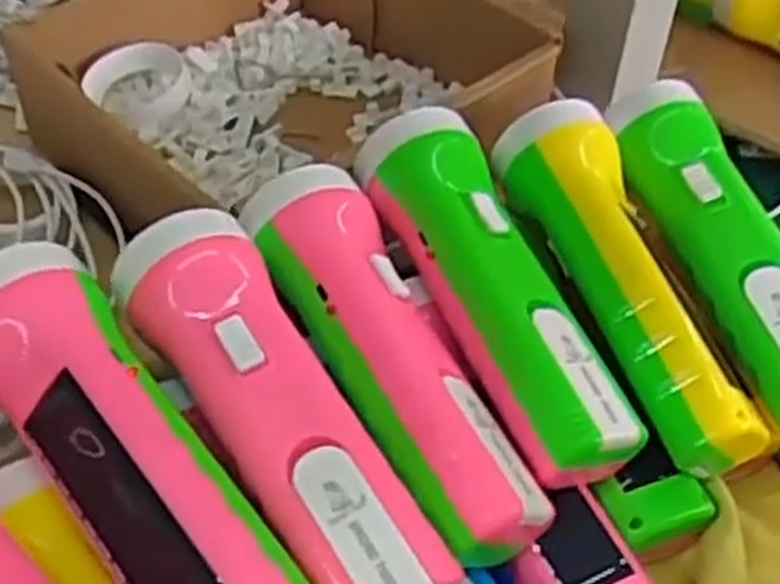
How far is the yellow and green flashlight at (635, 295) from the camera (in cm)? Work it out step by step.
Edge pixels: (530, 110), (721, 474)
Physical size ~ 16.2 cm
Size in pixels = sqrt((721 - 530)**2 + (474 - 110)**2) = 411 px
Focal length ~ 1000 px
Depth = focal length * physical size / size in pixels = 1000 * 16.2 / 411 = 39.4 cm
